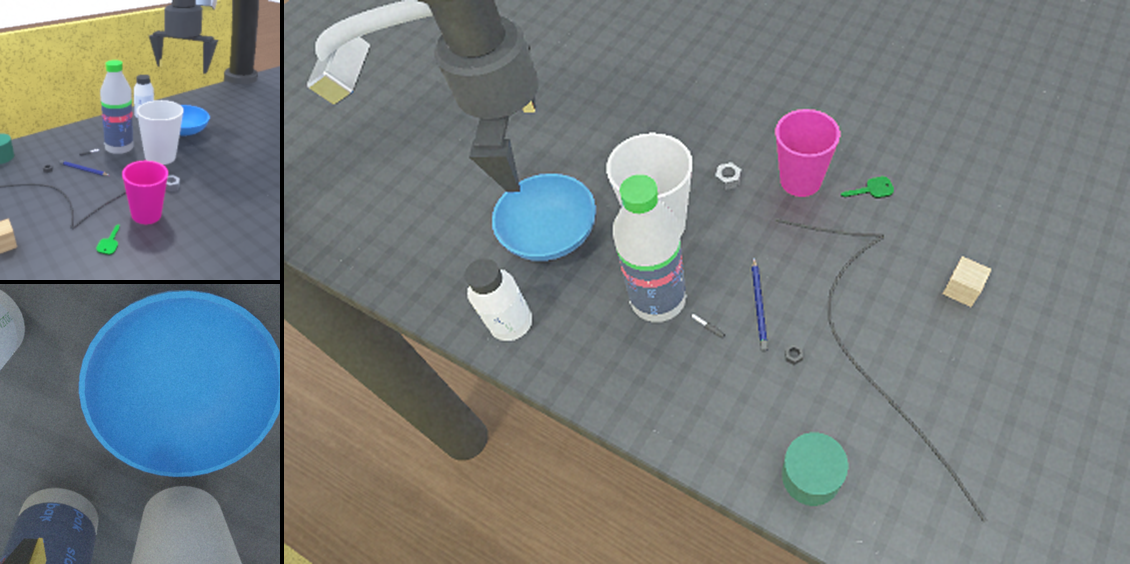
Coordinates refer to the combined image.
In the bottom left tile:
depth of the point at (77, 433) -> 27.3 centimetres
Tell me the distance from the viewpoint to the bowl seen at (181, 383). -> 24.7 centimetres
What distance separates the point at (92, 452) from the point at (104, 413)? -> 4.7 centimetres
I'd like the distance from the camera to the point at (133, 523). -> 31.2 centimetres
Which is the far one, the point at (104, 413) or the point at (92, 452)? -> the point at (92, 452)
depth from camera for the point at (102, 310) -> 23.1 centimetres
i need the depth for the point at (254, 456) -> 27.7 centimetres
Does the point at (94, 285) sit beyond the 10 centimetres mark from the camera? (yes/no) -> yes
